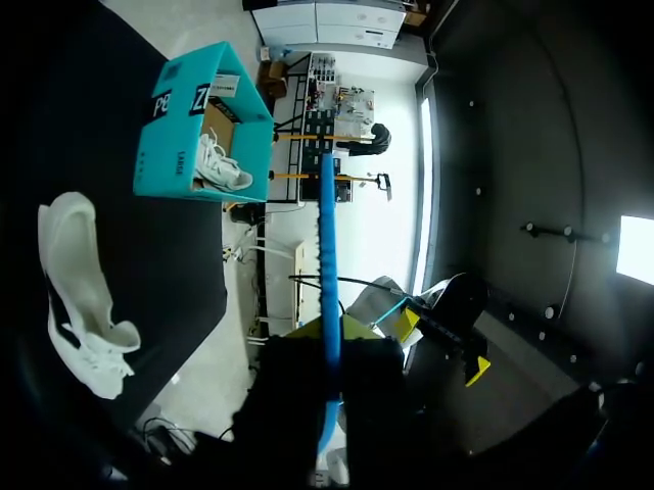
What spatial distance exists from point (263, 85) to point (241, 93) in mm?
2784

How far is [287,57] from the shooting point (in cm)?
237.4

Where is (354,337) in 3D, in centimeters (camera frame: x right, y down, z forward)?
(1.0, 4.3, 8.7)

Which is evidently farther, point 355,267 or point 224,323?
point 355,267

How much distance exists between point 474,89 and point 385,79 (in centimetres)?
158.3

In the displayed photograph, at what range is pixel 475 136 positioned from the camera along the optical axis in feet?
8.40

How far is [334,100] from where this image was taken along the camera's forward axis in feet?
9.24

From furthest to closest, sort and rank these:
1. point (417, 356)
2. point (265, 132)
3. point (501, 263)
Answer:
point (417, 356) > point (501, 263) > point (265, 132)

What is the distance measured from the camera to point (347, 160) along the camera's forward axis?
3.04m

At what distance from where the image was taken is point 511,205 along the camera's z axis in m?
2.05

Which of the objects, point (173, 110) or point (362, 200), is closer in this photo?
point (173, 110)

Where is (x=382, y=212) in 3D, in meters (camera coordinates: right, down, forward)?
(0.758, -0.406, 3.143)

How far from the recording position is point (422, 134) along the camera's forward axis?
9.577 ft

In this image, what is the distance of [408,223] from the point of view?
3.18 m

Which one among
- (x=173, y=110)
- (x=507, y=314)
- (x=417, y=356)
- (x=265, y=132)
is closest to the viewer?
(x=173, y=110)

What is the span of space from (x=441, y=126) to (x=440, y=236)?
5.774ft

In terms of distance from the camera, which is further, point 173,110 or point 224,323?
point 224,323

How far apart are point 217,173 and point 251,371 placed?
10.573 ft

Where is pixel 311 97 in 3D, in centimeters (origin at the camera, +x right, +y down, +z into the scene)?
(-29.1, -199.4, 252.7)

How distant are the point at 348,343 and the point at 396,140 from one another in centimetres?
354.1

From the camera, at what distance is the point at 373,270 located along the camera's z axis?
3242mm

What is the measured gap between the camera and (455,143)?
109.50 inches

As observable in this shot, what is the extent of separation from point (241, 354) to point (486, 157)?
4454 millimetres
